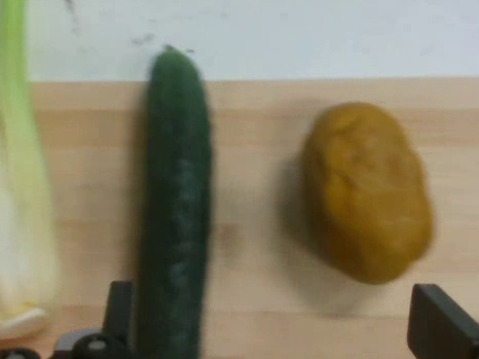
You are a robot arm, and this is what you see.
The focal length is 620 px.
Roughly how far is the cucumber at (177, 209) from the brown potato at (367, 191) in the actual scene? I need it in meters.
0.09
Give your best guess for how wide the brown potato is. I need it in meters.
0.06
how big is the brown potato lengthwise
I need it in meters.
0.09
